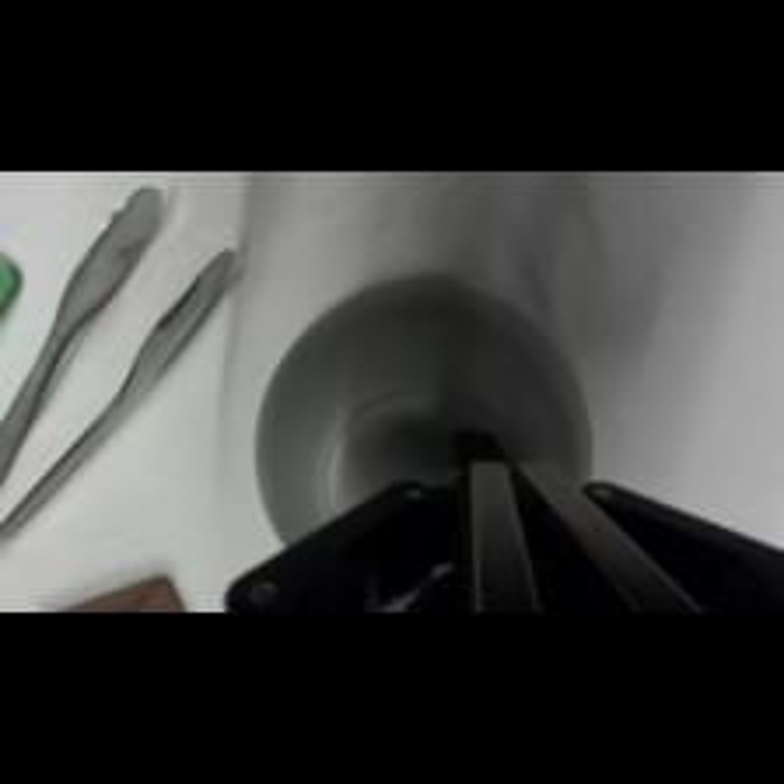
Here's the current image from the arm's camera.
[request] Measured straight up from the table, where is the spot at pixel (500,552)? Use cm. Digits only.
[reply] 14.4
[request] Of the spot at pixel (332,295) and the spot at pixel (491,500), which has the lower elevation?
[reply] spot at pixel (332,295)
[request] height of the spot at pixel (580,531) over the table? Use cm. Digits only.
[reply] 13.7
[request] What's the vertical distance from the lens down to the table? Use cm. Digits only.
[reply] 22.2
